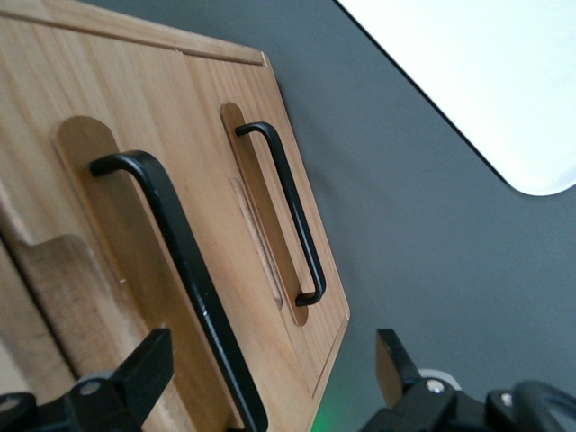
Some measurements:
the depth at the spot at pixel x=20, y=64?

The depth is 13.9 cm.

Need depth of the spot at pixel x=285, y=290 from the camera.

It's 30.7 cm away.

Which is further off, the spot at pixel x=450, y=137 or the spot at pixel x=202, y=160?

The spot at pixel x=450, y=137, by depth.

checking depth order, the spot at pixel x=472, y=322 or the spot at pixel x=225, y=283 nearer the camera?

The spot at pixel x=225, y=283 is nearer.

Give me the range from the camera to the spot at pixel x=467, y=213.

Approximately 36.7 cm.

